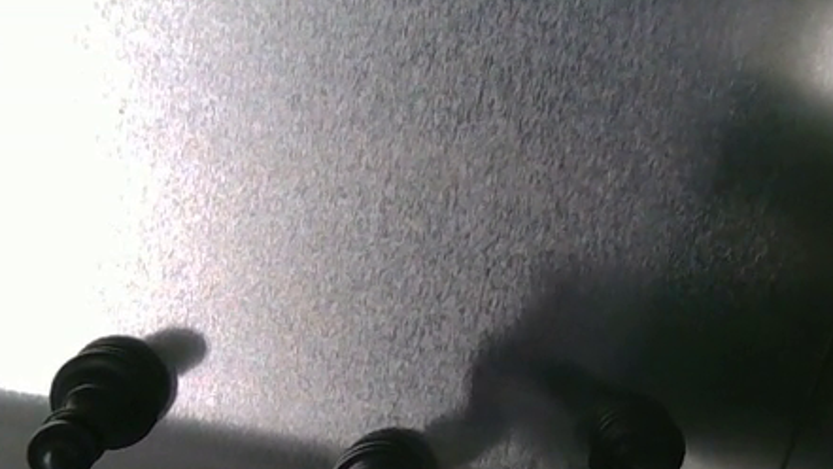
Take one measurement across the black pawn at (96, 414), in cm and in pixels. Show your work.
Actual size ~ 1.5 cm
Edges: (57, 374), (127, 445)
Apparent size = sqrt((127 - 57)**2 + (445 - 374)**2) = 100 px
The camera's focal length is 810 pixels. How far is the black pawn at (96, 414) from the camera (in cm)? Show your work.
Depth = focal length * actual size / apparent size = 810 * 1.5 / 100 = 12.2 cm
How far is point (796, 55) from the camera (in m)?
0.121
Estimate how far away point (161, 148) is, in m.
0.117
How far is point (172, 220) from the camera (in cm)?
12.0
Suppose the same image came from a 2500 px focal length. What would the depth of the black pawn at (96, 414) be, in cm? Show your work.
Depth = focal length * actual size / apparent size = 2500 * 1.5 / 100 = 37.5 cm
